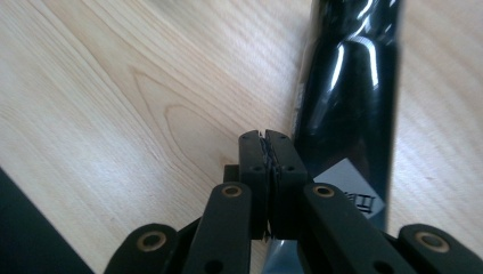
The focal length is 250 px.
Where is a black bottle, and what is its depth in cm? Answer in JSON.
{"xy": [343, 136], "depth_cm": 10.4}
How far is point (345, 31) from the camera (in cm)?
10.0
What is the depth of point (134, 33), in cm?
14.2
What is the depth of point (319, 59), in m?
0.10
